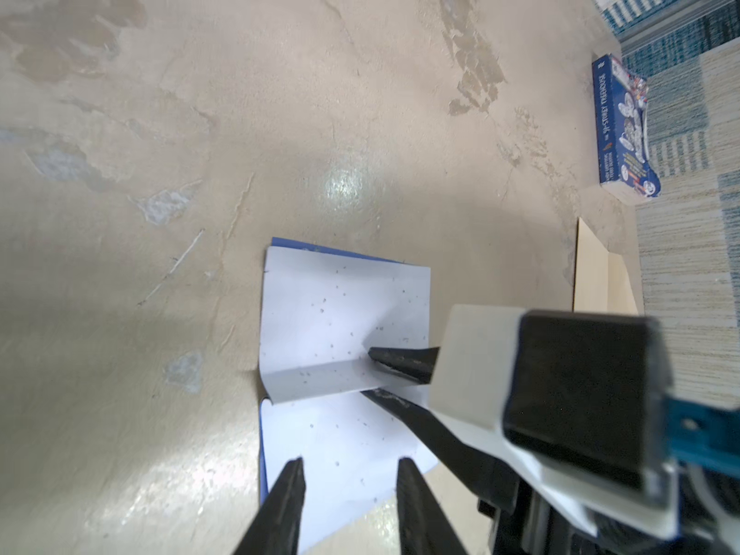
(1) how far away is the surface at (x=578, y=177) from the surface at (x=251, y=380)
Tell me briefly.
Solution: 482 millimetres
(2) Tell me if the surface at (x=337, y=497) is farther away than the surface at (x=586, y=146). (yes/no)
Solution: no
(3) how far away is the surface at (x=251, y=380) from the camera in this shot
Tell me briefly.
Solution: Roughly 152 millimetres from the viewpoint.
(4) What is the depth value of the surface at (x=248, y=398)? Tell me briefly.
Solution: 151 millimetres, roughly.
